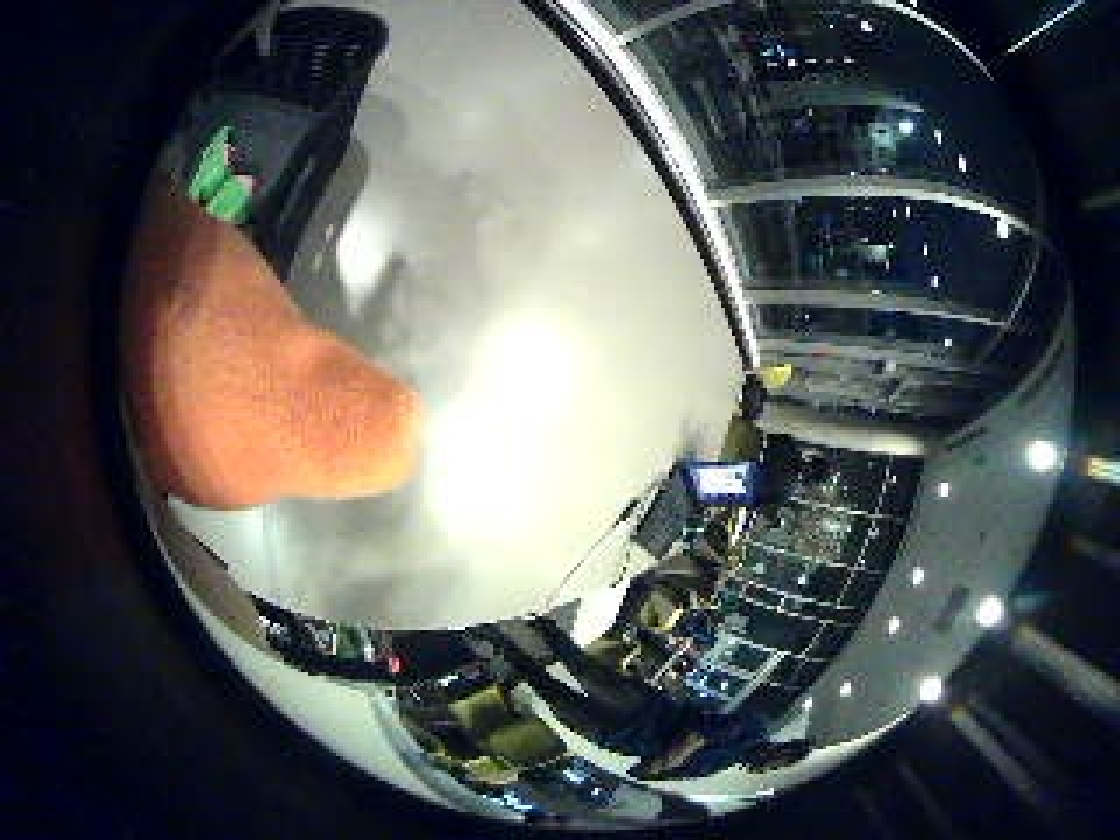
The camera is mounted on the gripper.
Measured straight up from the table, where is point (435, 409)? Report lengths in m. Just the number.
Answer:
0.000
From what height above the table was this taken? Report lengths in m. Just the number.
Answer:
0.285
